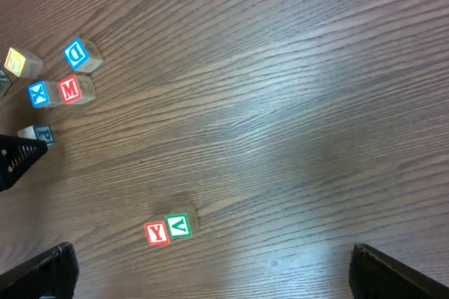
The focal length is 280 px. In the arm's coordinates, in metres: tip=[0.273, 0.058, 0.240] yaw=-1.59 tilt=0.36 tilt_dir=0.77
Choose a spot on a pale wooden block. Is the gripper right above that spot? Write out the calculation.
Pale wooden block: pixel (23, 63)
Spot straight below the gripper: (268, 148)
Offset right in the image ≈ -0.323 m
Offset up in the image ≈ 0.106 m
Image right, in the arm's axes = (cos(yaw), sin(yaw)) = (cos(-1.59), sin(-1.59)) = (-0.019, -1.000)
Image up, in the arm's axes = (-sin(yaw), cos(yaw)) = (1.000, -0.019)
Move = offset right * image right + offset up * image up = -0.323 * (-0.019, -1.000) + 0.106 * (1.000, -0.019) = (0.112, 0.321) m
New position = tip + move = (0.273, 0.058) + (0.112, 0.321) = (0.385, 0.379) m
Distance to move = sqrt(0.112^2 + 0.321^2) = 0.340 m
Lined up (within 0.02 m)? 0.340 >= 0.02, so no
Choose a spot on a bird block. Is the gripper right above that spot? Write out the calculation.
Bird block: pixel (81, 52)
Spot straight below the gripper: (268, 148)
Offset right in the image ≈ -0.229 m
Offset up in the image ≈ 0.115 m
Image right, in the arm's axes = (cos(yaw), sin(yaw)) = (cos(-1.59), sin(-1.59)) = (-0.019, -1.000)
Image up, in the arm's axes = (-sin(yaw), cos(yaw)) = (1.000, -0.019)
Move = offset right * image right + offset up * image up = -0.229 * (-0.019, -1.000) + 0.115 * (1.000, -0.019) = (0.119, 0.227) m
New position = tip + move = (0.273, 0.058) + (0.119, 0.227) = (0.392, 0.285) m
Distance to move = sqrt(0.119^2 + 0.227^2) = 0.256 m
Lined up (within 0.02 m)? 0.256 >= 0.02, so no
